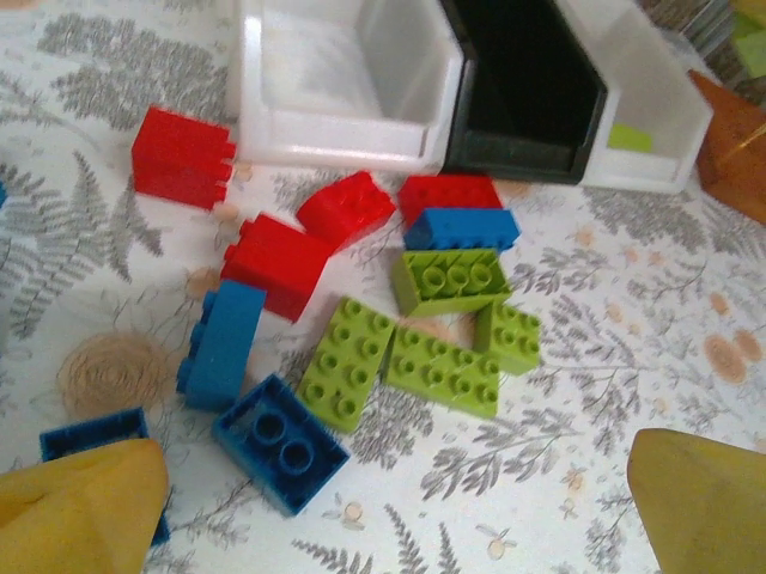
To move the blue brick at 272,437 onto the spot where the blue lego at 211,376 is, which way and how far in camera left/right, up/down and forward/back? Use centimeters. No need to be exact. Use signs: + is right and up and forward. -2, 3, -1
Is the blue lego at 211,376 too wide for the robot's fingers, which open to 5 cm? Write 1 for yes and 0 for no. 0
